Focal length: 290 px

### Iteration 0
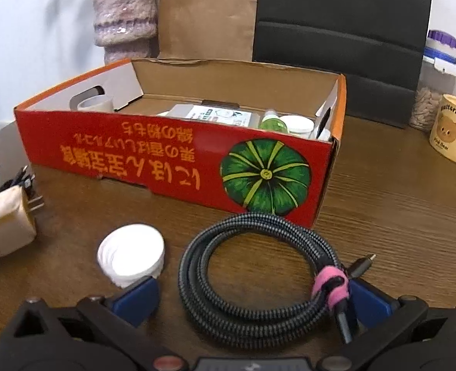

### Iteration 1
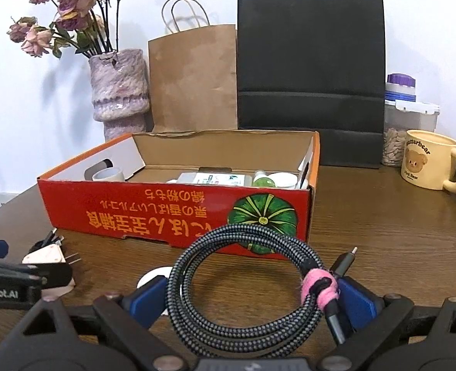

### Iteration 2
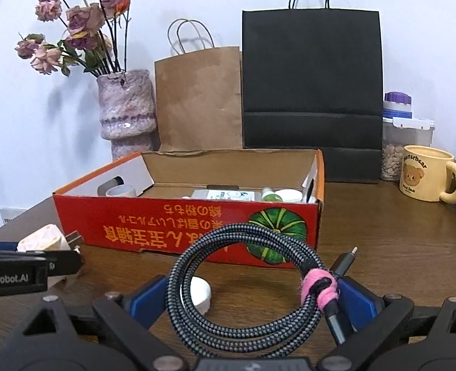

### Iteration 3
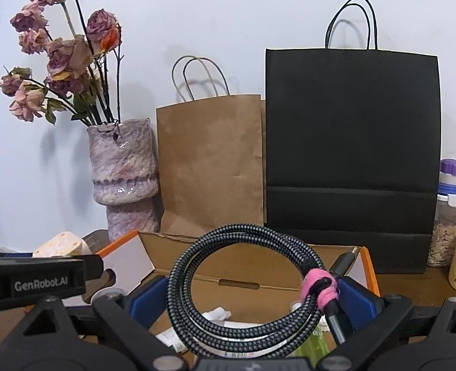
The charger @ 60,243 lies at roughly 19.9 centimeters from the camera.
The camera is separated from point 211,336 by 11.9 centimeters.
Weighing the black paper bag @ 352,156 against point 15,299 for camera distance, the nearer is point 15,299.
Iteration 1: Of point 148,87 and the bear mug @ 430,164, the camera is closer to the bear mug @ 430,164.
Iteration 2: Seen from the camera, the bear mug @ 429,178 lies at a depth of 37.9 centimeters.
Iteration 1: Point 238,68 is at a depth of 47.6 centimeters.
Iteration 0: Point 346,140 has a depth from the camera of 32.9 centimeters.
